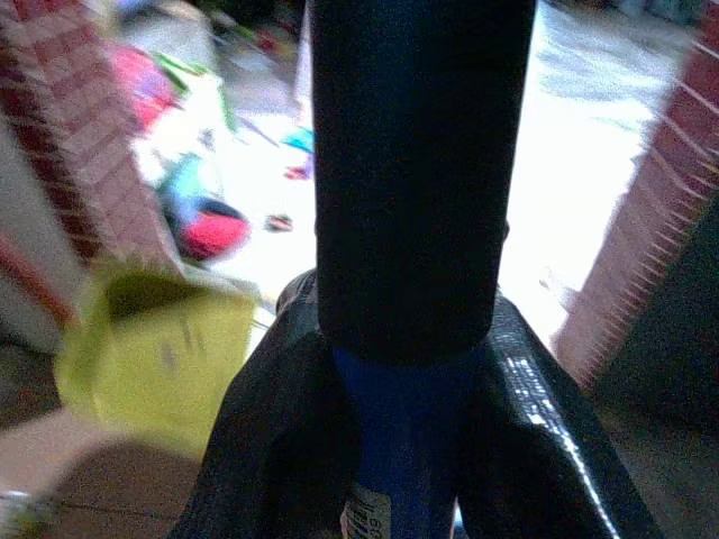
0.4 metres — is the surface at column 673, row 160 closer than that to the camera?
no

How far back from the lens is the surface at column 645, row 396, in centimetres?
about 87.3 centimetres

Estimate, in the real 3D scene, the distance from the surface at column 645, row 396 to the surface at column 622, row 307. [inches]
about 9.9 inches

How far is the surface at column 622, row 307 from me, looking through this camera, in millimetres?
about 747 millimetres

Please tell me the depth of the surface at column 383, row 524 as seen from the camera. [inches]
about 2.9 inches

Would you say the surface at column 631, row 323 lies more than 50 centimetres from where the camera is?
yes

